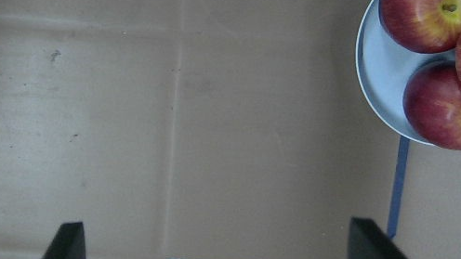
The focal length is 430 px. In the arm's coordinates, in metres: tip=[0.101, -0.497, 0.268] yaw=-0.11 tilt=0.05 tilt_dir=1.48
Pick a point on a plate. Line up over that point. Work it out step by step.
Plate: at (386, 65)
Going straight down, the gripper lands at: (197, 120)
Offset right in the picture ≈ 0.178 m
Offset up in the picture ≈ 0.051 m
Picture right, in the arm's axes = (cos(yaw), sin(yaw)) = (cos(-0.11), sin(-0.11)) = (0.994, -0.110)
Picture up, in the arm's axes = (-sin(yaw), cos(yaw)) = (0.110, 0.994)
Move = offset right × picture right + offset up × picture up = 0.178 × (0.994, -0.110) + 0.051 × (0.110, 0.994) = (0.183, 0.031) m
Target = tip + move = (0.101, -0.497) + (0.183, 0.031) = (0.284, -0.466) m
Distance to move = √(0.183² + 0.031²) = 0.186 m
Lined up to begin with (within 0.02 m)? 0.186 ≥ 0.02, so no
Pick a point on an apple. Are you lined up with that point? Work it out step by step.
Apple: at (428, 1)
Going straight down, the gripper lands at: (197, 120)
Offset right in the picture ≈ 0.182 m
Offset up in the picture ≈ 0.104 m
Picture right, in the arm's axes = (cos(yaw), sin(yaw)) = (cos(-0.11), sin(-0.11)) = (0.994, -0.110)
Picture up, in the arm's axes = (-sin(yaw), cos(yaw)) = (0.110, 0.994)
Move = offset right × picture right + offset up × picture up = 0.182 × (0.994, -0.110) + 0.104 × (0.110, 0.994) = (0.192, 0.083) m
Target = tip + move = (0.101, -0.497) + (0.192, 0.083) = (0.293, -0.414) m
Distance to move = √(0.192² + 0.083²) = 0.209 m
Lined up (within 0.02 m)? 0.209 ≥ 0.02, so no
